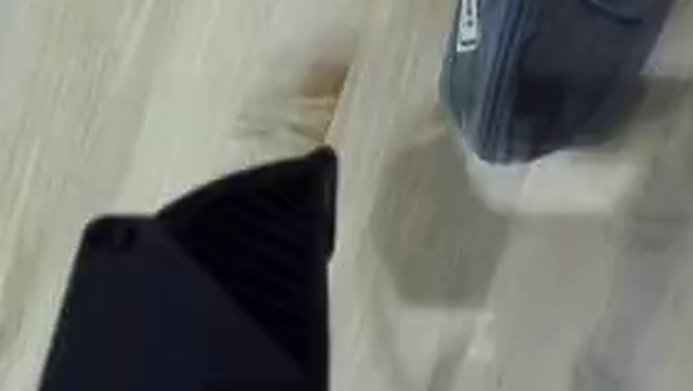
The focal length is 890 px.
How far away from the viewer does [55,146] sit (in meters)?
0.45

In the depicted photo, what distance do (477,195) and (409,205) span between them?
3.1 centimetres

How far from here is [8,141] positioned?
45.9 centimetres

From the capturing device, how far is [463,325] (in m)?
0.40

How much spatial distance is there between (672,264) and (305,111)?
0.17 meters

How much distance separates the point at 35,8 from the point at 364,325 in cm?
23.2

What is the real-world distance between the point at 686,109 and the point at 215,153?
0.21 metres

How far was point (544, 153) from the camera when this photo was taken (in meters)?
0.35

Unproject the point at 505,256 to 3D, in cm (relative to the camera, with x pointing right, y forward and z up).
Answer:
(6.9, 39.2, -2.6)

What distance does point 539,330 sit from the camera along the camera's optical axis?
389 mm

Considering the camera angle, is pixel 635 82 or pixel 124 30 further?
pixel 124 30

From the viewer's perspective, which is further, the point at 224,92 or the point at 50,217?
the point at 50,217

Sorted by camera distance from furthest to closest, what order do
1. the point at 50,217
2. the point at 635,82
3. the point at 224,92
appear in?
the point at 50,217 → the point at 224,92 → the point at 635,82

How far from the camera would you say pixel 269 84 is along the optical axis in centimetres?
41.9

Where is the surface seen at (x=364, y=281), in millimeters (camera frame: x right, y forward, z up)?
(8, 409, -38)

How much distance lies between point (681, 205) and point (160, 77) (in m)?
0.24

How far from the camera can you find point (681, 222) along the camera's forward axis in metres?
0.37

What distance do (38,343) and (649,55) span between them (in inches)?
12.72

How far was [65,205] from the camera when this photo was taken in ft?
1.48

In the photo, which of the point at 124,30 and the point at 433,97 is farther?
the point at 124,30

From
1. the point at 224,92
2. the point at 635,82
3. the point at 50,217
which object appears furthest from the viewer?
the point at 50,217

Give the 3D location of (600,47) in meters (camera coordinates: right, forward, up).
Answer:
(0.088, 0.307, 0.051)

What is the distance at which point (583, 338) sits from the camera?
384mm
